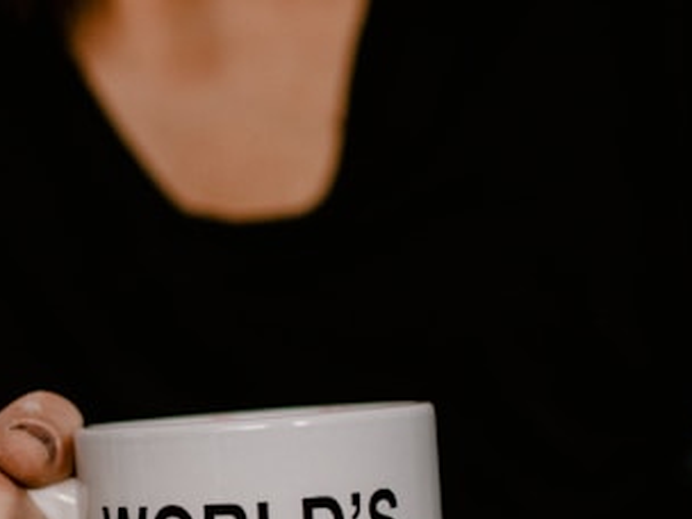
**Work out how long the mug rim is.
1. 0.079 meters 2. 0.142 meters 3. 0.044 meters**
1.

